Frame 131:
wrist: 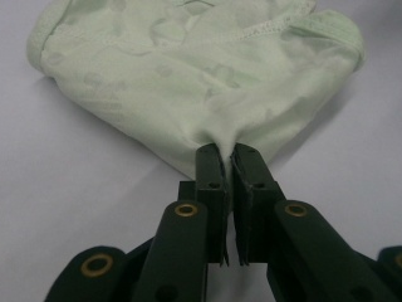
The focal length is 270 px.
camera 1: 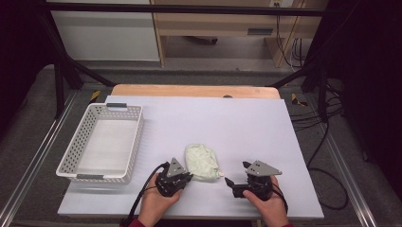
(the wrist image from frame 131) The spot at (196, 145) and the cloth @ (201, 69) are 3.8 cm apart.
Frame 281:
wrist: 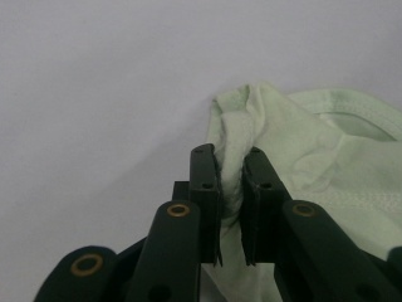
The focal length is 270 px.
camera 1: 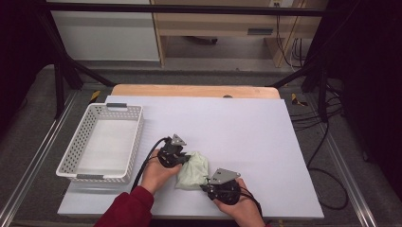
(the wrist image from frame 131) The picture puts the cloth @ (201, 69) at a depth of 11.4 cm.
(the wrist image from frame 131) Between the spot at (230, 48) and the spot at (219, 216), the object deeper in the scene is the spot at (230, 48).
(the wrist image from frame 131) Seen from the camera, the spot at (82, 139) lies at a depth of 12.3 cm.
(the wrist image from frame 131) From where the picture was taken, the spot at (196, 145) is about 9.3 cm away.
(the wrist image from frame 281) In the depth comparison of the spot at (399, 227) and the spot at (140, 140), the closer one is the spot at (399, 227).
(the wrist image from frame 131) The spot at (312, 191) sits 11.7 cm from the camera.
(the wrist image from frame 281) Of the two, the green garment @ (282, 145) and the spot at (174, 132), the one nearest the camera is the green garment @ (282, 145).
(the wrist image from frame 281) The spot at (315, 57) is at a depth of 14.8 cm.
